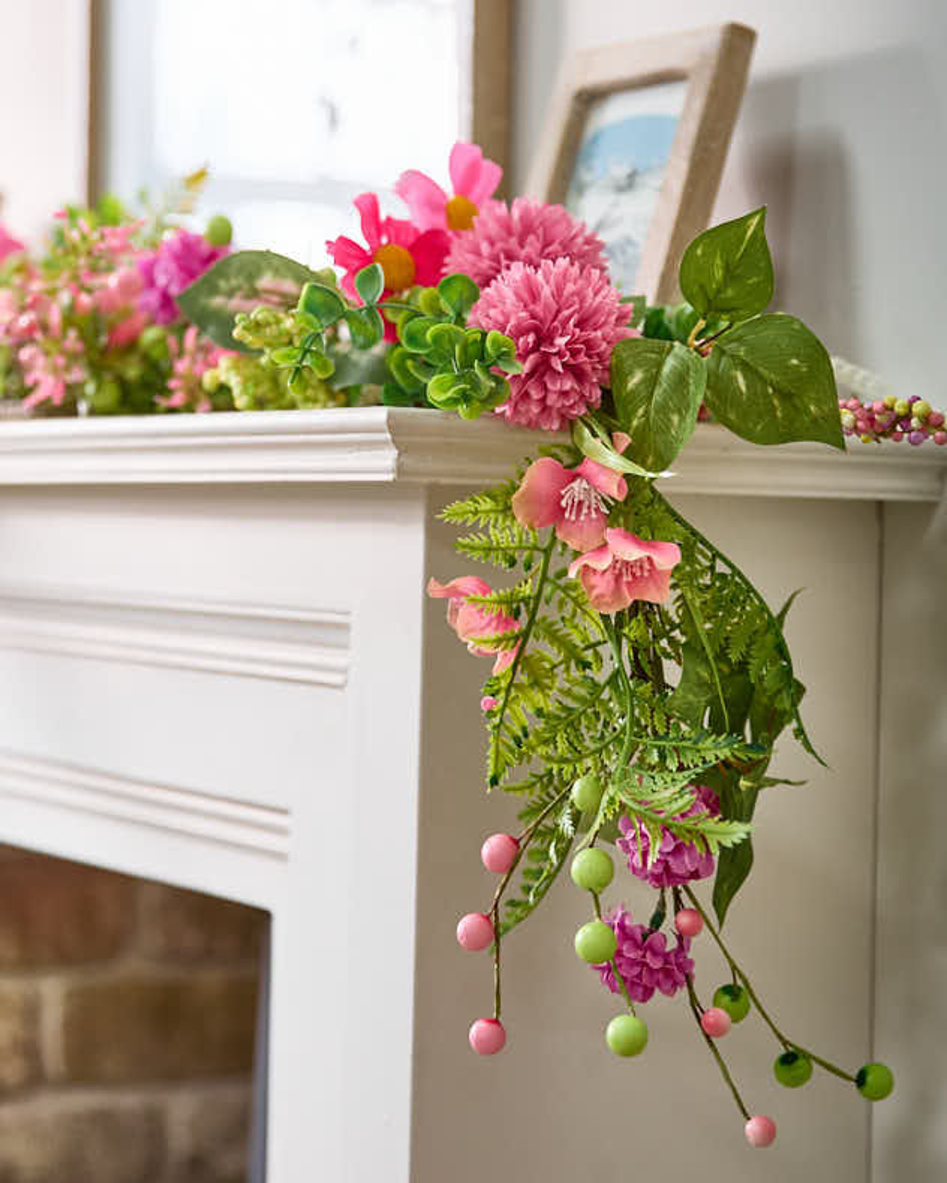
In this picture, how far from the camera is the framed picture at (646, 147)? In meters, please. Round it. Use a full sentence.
The camera sees the framed picture at (646, 147) at a depth of 1.23 m.

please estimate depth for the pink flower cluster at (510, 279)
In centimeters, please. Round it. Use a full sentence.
The range from the camera to the pink flower cluster at (510, 279) is 94 cm.

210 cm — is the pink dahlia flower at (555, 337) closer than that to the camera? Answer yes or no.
yes

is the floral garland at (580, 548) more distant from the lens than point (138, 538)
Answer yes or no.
no

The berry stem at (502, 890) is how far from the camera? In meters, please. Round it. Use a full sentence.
The depth of the berry stem at (502, 890) is 0.91 m.

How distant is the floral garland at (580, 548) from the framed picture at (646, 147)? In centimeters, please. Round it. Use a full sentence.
The vector from the framed picture at (646, 147) to the floral garland at (580, 548) has a length of 40 cm.

